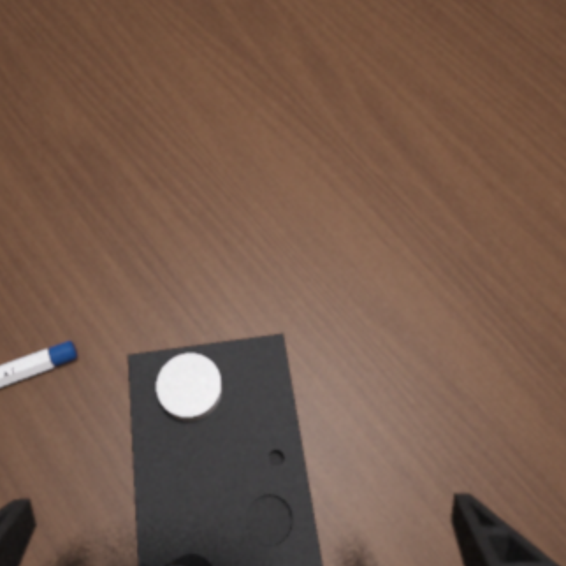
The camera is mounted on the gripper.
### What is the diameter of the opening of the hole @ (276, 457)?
around 0.006m

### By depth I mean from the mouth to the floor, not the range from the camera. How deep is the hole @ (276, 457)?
around 0.008m

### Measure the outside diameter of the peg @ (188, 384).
around 0.023m

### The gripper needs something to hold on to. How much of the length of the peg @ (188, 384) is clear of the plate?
around 0.012m

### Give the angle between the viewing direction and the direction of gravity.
around 23°

